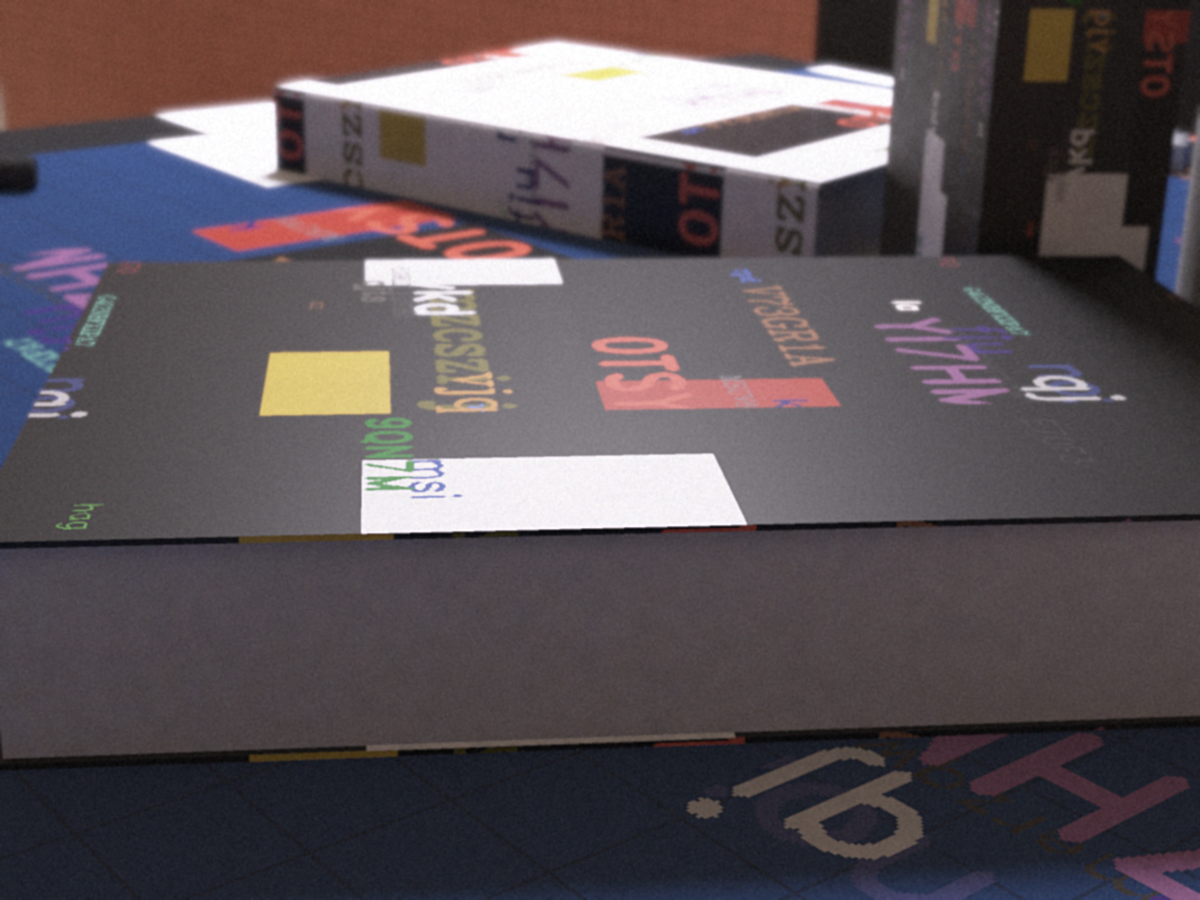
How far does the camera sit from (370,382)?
300mm

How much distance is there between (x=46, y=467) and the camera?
0.858ft

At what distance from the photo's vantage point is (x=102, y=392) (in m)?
0.29

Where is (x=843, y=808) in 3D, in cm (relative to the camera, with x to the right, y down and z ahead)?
(3.2, 4.7, 24.4)

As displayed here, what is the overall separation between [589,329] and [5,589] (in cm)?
12.3

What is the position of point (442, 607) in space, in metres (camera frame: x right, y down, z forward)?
(-0.021, 0.021, 0.249)

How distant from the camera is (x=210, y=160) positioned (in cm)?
61.8

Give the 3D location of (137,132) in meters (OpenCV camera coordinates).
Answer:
(-0.163, -0.112, 0.661)

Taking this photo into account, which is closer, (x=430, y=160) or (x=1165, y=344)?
(x=1165, y=344)

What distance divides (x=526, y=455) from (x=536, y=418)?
16mm

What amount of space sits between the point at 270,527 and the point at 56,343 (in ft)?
0.66

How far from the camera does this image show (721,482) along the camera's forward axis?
0.859ft

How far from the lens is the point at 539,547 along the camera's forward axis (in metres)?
0.25

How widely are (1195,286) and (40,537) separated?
10.88 inches

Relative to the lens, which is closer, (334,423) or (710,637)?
(710,637)

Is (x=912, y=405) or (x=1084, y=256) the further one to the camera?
(x=1084, y=256)

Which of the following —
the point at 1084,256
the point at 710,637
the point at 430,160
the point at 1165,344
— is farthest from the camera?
the point at 430,160

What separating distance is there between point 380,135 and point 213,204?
0.181ft

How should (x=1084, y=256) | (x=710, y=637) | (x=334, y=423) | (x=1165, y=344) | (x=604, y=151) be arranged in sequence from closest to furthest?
(x=710, y=637)
(x=334, y=423)
(x=1165, y=344)
(x=1084, y=256)
(x=604, y=151)

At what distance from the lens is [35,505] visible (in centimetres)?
24.8

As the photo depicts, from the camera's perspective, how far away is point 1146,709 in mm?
266

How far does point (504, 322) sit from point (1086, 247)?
145 millimetres

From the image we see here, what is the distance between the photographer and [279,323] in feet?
1.08
